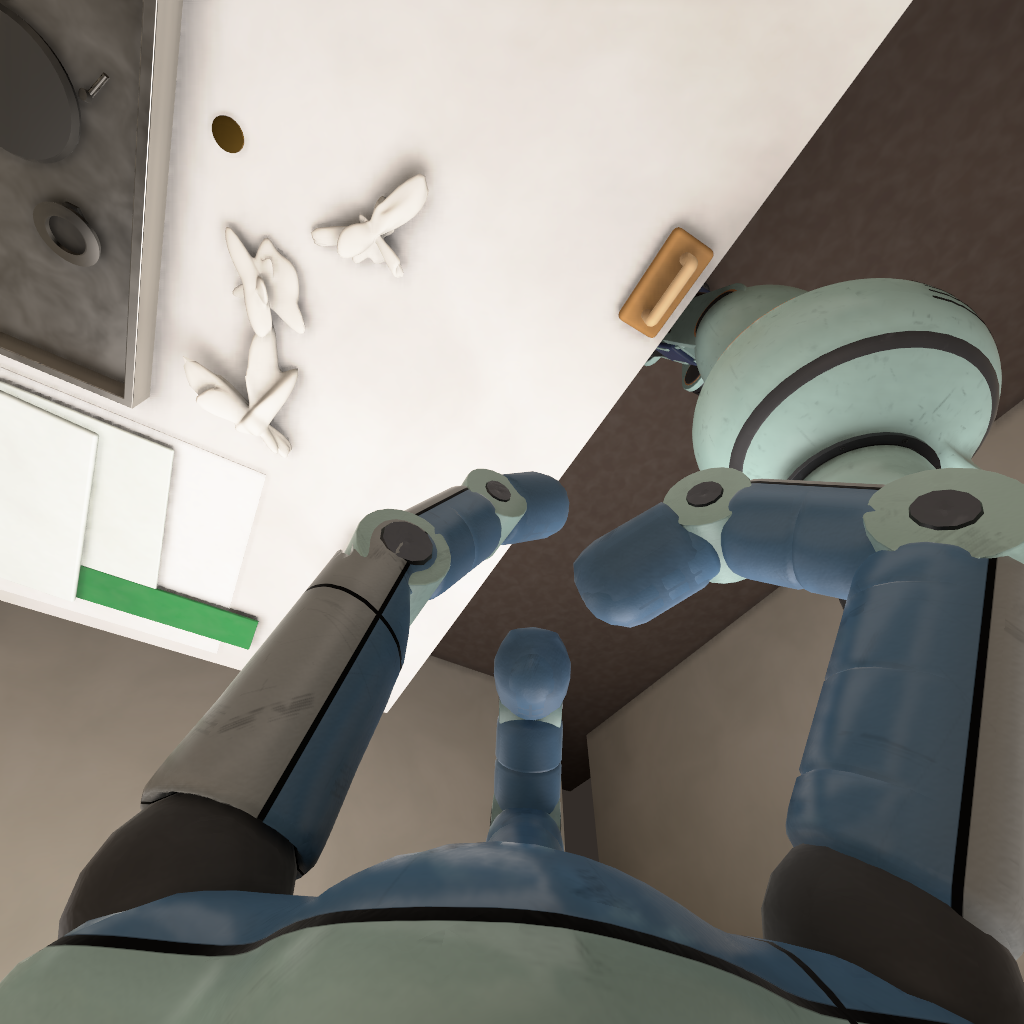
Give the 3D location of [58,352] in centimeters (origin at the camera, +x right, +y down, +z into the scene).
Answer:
(-69.3, -24.4, 73.7)

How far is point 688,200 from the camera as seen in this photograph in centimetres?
60.8

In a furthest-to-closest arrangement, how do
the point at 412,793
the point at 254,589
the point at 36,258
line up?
the point at 412,793 > the point at 254,589 > the point at 36,258

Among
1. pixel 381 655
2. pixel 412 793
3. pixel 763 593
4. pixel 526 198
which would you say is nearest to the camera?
pixel 381 655

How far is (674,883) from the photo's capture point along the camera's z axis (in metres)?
1.948

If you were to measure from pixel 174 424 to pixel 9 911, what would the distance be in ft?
4.771

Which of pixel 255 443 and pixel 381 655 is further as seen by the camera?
pixel 255 443

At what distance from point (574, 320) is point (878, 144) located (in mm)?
1083

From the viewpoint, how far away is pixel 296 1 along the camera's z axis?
509 millimetres

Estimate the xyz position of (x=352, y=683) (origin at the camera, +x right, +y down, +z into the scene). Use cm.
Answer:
(-2.0, 2.2, 6.2)

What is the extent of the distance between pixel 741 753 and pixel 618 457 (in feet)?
4.222

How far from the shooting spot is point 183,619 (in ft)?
3.661

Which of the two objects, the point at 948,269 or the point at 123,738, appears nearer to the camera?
the point at 948,269

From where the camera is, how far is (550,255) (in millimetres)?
650

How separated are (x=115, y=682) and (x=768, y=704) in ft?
7.945

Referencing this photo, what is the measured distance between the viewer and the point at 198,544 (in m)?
0.987

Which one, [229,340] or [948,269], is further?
[948,269]

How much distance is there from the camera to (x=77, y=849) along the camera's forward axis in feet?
4.538

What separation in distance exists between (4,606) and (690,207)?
2404 mm

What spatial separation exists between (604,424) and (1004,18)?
120.5 centimetres

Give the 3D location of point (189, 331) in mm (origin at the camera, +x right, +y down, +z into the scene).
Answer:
(-485, -271, 725)

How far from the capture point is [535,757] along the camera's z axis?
4.81 inches

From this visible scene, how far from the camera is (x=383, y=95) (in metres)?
0.554
